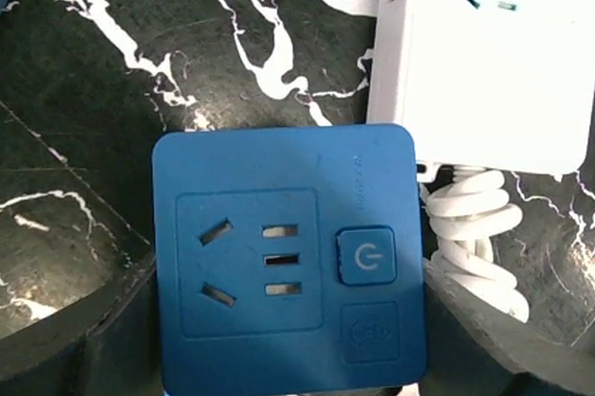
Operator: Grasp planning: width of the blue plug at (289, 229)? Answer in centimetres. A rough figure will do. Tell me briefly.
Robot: About 6 cm across.
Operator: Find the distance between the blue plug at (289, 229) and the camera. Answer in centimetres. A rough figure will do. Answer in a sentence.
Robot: I'd estimate 12 cm.
